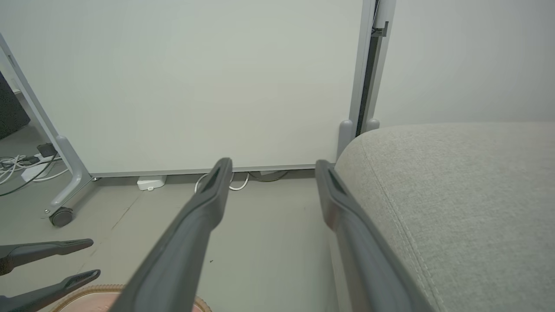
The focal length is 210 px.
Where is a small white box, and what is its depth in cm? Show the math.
Pixel: (147, 182)
Endpoints: (137, 184), (164, 182)
Apparent size = √((164 − 137)² + (184 − 182)²) = 27 px
Actual size ≈ 9.9 cm
Depth = focal length × actual size ÷ apparent size = 210 × 9.9 ÷ 27 = 77.0 cm
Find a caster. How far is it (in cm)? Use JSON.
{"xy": [60, 218], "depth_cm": 66.6}
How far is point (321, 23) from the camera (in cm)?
50.9
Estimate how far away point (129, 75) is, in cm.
58.5
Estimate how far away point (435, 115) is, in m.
0.631
